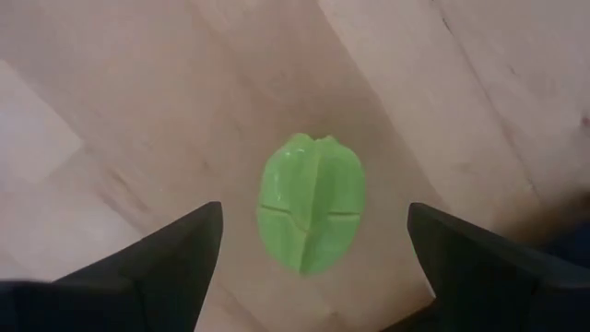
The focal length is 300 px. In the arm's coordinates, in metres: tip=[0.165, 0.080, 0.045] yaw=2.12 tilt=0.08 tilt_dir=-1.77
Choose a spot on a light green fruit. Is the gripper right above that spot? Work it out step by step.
Light green fruit: at (311, 203)
Going straight down, the gripper lands at: (321, 193)
Offset right in the image ~ -0.004 m
Offset up in the image ~ -0.005 m
Image right, in the arm's axes = (cos(yaw), sin(yaw)) = (cos(2.12), sin(2.12)) = (-0.522, 0.853)
Image up, in the arm's axes = (-sin(yaw), cos(yaw)) = (-0.853, -0.522)
Move = offset right * image right + offset up * image up = -0.004 * (-0.522, 0.853) + (-0.005) * (-0.853, -0.522) = (0.006, -0.001) m
New position = tip + move = (0.165, 0.080) + (0.006, -0.001) = (0.171, 0.079) m
Length of the move = sqrt(0.006**2 + (-0.001)**2) = 0.006 m
Lined up (within 0.02 m)? 0.006 < 0.02, so yes
